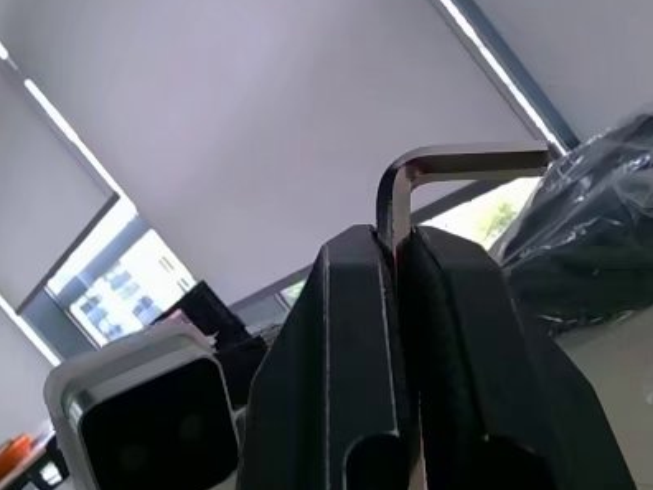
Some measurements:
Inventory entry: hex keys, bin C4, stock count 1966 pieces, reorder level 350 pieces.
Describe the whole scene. The view is tilted, with large pale blinds covering most of the windows and bright daylight showing around their edges. Black gripper jaws rise from the bottom with a metal hex key between them. A pale, rounded boxy object with a dark front is at the lower left, and something dark wrapped in clear plastic is at the right.
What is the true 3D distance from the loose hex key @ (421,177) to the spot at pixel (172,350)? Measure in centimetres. 11 centimeters.
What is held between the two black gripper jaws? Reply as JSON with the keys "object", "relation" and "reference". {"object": "hex key", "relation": "held between", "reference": "black gripper jaws"}
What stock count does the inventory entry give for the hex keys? The stock count is 1966 pieces.
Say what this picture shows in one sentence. A black two-jaw gripper holds a bent metal hex key in a room with large pale window blinds.
